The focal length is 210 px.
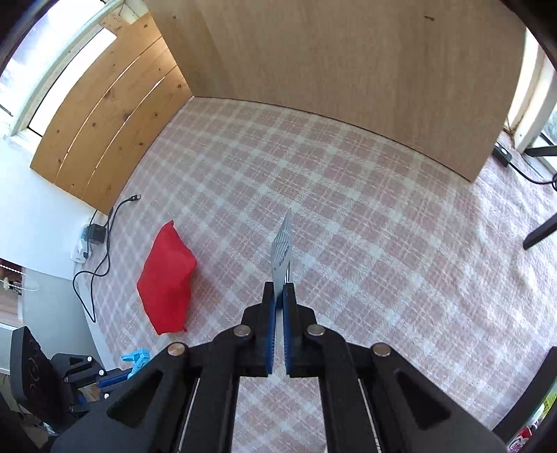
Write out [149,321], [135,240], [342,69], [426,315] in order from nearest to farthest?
1. [426,315]
2. [342,69]
3. [149,321]
4. [135,240]

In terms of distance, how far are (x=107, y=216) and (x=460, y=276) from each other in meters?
0.693

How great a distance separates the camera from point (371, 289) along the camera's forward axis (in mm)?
192

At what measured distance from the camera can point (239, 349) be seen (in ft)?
0.221

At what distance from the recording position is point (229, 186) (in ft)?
0.973

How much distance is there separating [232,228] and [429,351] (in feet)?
0.891

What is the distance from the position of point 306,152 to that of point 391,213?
0.437 ft

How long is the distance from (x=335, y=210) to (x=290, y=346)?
0.181 metres

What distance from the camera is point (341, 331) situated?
0.623ft

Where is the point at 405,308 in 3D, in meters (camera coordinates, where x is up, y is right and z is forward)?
(-0.074, 0.122, 0.174)

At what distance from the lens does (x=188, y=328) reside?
253mm

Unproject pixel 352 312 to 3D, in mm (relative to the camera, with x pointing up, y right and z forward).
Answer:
(-78, 72, 192)

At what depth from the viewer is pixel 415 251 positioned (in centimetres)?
18.5

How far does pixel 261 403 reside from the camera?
190 mm

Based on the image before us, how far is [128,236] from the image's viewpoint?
14.43 inches

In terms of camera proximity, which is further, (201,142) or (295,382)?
(201,142)

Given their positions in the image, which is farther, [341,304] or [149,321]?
[149,321]
